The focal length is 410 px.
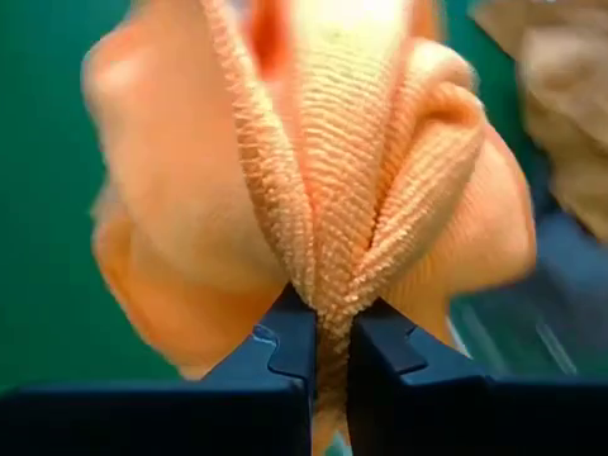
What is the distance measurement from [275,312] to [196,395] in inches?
1.84

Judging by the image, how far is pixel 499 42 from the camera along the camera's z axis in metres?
0.372

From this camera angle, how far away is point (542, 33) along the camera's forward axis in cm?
33.1

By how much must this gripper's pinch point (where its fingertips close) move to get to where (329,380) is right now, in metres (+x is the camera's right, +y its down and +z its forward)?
(-0.002, 0.014, -0.022)

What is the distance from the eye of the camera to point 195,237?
11.4 cm

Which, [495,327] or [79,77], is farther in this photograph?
[79,77]

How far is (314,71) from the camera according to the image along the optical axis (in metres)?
0.096

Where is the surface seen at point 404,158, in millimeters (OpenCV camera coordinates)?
(24, -16, 97)

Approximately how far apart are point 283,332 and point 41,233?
425 millimetres

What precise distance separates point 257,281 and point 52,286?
15.01 inches

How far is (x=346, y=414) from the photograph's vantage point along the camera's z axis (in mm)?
90

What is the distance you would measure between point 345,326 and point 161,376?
36.0 cm

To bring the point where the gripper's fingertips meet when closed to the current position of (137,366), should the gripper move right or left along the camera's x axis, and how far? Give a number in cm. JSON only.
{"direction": "left", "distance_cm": 16.9}

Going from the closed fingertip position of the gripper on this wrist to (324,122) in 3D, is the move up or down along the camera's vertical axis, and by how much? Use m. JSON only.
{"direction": "up", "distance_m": 0.042}

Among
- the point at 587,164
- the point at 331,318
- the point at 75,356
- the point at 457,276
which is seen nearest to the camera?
the point at 331,318

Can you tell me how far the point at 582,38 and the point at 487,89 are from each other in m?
0.077

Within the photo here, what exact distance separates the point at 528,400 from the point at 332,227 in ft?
0.179

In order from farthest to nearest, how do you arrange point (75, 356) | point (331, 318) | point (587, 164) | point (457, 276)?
point (75, 356), point (587, 164), point (457, 276), point (331, 318)

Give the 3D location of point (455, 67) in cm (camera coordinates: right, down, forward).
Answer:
(4.0, -4.2, 10.9)

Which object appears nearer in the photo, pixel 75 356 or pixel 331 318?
pixel 331 318

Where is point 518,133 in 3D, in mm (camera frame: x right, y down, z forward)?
(190, -84, 369)

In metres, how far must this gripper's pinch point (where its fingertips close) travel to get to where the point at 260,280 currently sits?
0.019

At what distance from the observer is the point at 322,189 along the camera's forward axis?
0.290 feet

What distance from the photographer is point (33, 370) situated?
1.317ft

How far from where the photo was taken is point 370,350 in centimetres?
7.1

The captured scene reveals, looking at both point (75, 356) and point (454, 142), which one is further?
point (75, 356)

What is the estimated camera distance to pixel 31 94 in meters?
0.414
